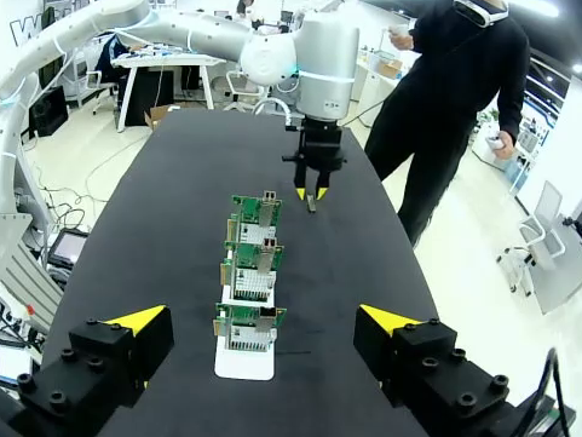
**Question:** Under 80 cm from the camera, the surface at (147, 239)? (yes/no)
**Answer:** yes

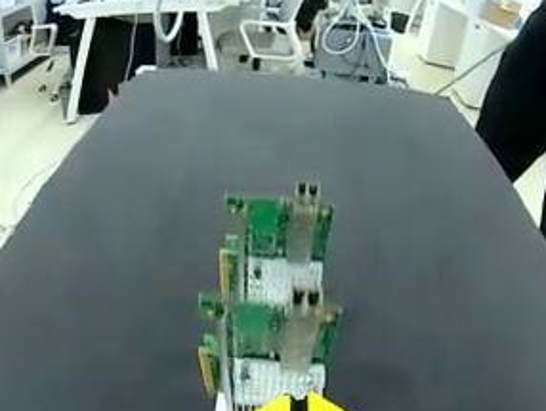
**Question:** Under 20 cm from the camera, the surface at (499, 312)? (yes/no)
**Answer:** no

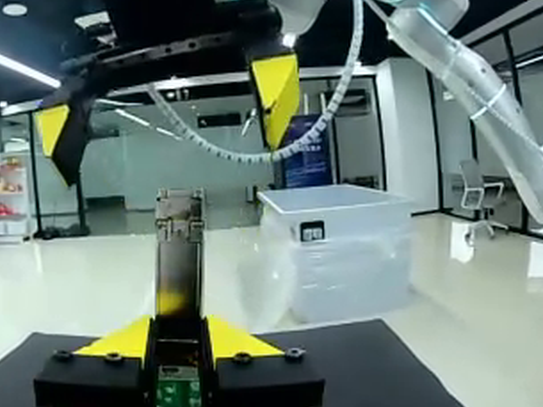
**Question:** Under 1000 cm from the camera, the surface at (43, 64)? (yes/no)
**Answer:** yes

